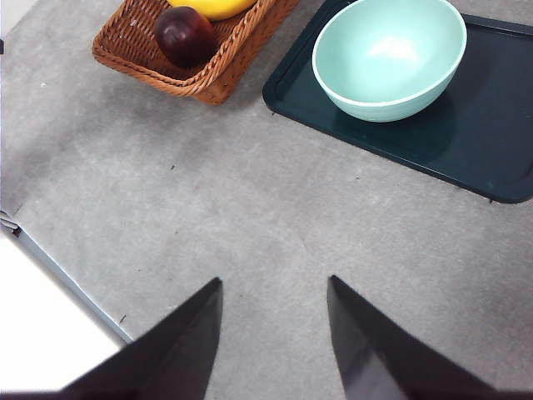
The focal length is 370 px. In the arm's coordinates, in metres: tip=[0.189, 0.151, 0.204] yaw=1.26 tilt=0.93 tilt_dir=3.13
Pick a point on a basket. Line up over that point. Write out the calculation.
Basket: pixel (141, 52)
Where the gripper would land: (363, 354)
Error right in the image ≈ -0.228 m
Error up in the image ≈ 0.349 m
Image right, in the arm's axes = (cos(yaw), sin(yaw)) = (cos(1.26), sin(1.26)) = (0.306, 0.952)
Image up, in the arm's axes = (-sin(yaw), cos(yaw)) = (-0.952, 0.306)
Move = error right · image right + error up · image up = -0.228 · (0.306, 0.952) + 0.349 · (-0.952, 0.306) = (-0.402, -0.110) m
Goal = tip + move = (0.189, 0.151) + (-0.402, -0.110) = (-0.213, 0.041) m
Distance to move = √((-0.402)² + (-0.110)²) = 0.417 m
Lined up before moving (within 0.02 m)? 0.417 ≥ 0.02, so no
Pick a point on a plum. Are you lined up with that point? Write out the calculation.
Plum: pixel (185, 36)
Where the gripper would land: (363, 354)
Error right in the image ≈ -0.145 m
Error up in the image ≈ 0.314 m
Image right, in the arm's axes = (cos(yaw), sin(yaw)) = (cos(1.26), sin(1.26)) = (0.306, 0.952)
Image up, in the arm's axes = (-sin(yaw), cos(yaw)) = (-0.952, 0.306)
Move = error right · image right + error up · image up = -0.145 · (0.306, 0.952) + 0.314 · (-0.952, 0.306) = (-0.343, -0.042) m
Goal = tip + move = (0.189, 0.151) + (-0.343, -0.042) = (-0.154, 0.109) m
Distance to move = √((-0.343)² + (-0.042)²) = 0.346 m
Lined up (within 0.02 m)? 0.346 ≥ 0.02, so no
